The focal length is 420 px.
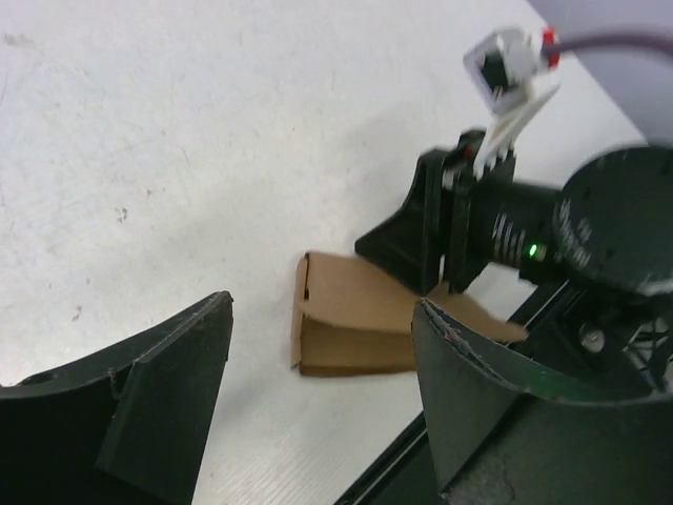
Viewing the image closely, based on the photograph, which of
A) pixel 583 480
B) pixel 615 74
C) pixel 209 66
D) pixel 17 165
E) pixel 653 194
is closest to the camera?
pixel 583 480

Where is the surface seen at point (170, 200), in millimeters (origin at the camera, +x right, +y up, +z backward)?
(-128, 45, -324)

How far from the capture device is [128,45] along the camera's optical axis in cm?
35.6

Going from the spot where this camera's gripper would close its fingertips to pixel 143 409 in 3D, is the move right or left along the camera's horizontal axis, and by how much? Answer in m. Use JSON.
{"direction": "left", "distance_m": 0.034}

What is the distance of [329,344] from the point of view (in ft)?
1.06

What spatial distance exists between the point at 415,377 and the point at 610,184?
219 millimetres

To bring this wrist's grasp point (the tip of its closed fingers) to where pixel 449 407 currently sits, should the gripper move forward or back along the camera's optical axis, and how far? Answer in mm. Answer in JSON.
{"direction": "back", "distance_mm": 51}

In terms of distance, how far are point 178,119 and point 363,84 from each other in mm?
193

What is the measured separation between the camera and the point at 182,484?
10.4 cm

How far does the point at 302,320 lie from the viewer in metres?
0.32

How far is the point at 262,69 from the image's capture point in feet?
1.30

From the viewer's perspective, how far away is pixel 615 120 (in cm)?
56.1

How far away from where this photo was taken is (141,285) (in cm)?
29.6

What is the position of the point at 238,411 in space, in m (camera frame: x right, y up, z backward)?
(-0.068, -0.109, -0.290)

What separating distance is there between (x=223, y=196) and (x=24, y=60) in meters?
0.19

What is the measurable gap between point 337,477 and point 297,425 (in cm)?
4.7

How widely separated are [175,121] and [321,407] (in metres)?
0.26

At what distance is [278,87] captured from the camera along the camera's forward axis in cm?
39.4

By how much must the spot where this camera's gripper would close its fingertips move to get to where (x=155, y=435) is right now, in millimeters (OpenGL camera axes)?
(-34, -21, 61)

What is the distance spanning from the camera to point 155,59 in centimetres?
36.0

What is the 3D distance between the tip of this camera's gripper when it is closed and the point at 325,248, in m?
0.21

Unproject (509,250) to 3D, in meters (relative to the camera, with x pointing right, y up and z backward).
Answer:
(0.100, 0.004, -0.236)

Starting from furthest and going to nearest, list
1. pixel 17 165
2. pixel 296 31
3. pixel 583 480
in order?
pixel 296 31, pixel 17 165, pixel 583 480

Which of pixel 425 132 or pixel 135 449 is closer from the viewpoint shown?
pixel 135 449

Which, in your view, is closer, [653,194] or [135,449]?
[135,449]

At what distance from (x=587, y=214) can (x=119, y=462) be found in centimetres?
18.6

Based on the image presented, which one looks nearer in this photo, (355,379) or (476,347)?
(476,347)
